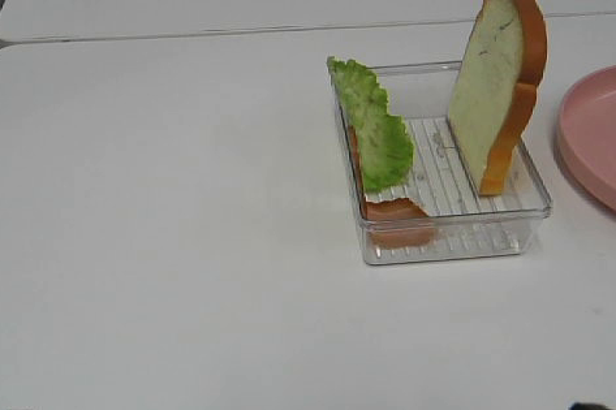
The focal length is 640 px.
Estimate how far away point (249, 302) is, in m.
0.453
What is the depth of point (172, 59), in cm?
65.5
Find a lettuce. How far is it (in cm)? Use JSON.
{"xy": [374, 124], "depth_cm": 53.8}
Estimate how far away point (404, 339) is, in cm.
43.1
